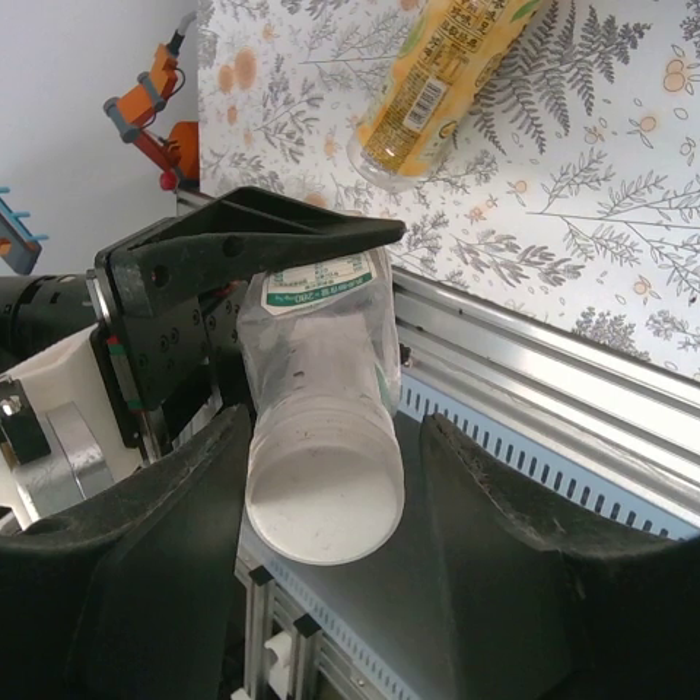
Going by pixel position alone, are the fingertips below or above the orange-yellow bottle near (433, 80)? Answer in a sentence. In the picture, the fingertips are below the orange-yellow bottle near (433, 80).
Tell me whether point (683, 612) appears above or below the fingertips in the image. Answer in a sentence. Point (683, 612) appears below the fingertips in the image.
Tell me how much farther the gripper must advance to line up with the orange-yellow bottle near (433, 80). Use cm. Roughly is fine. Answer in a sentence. The remaining forward travel before the fingers are even with the orange-yellow bottle near (433, 80) is 29 cm.
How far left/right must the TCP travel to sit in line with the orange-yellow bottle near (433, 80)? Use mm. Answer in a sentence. The left-right offset of the orange-yellow bottle near (433, 80) with respect to the end effector is 60 mm right.
